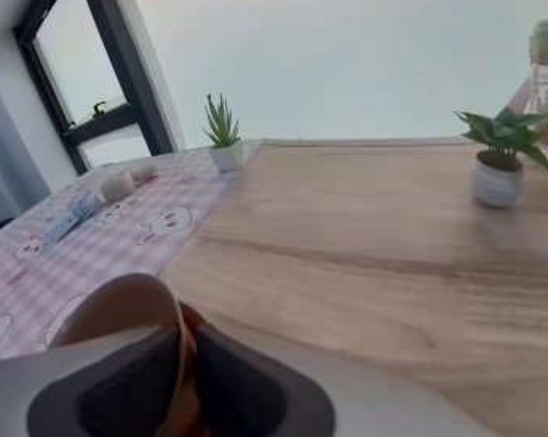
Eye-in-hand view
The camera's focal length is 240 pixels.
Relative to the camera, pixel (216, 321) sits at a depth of 0.185m.
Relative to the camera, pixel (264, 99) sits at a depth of 0.804m.
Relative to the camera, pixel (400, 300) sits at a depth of 0.180m.
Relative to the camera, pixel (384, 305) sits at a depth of 0.180m.
